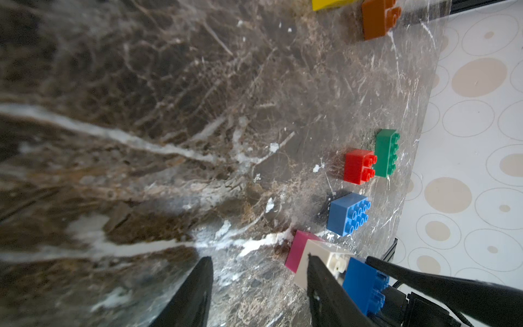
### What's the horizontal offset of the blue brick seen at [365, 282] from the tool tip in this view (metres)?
0.079 metres right

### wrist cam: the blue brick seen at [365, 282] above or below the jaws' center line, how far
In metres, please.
0.046 metres down

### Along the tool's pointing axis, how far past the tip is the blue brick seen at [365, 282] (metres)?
0.021 metres

